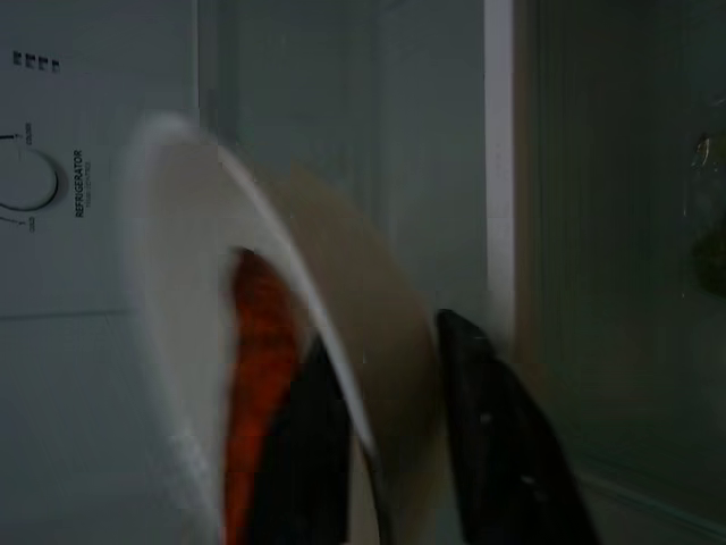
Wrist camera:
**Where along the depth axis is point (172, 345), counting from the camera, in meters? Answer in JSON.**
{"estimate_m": 0.211}

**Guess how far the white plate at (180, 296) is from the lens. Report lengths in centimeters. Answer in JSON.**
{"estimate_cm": 20.0}

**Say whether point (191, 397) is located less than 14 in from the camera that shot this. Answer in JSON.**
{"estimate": true}

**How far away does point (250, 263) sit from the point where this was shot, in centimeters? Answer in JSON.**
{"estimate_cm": 17.5}

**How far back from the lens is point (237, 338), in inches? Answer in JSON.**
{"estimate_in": 6.7}

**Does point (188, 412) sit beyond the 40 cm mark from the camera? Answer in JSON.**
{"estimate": false}

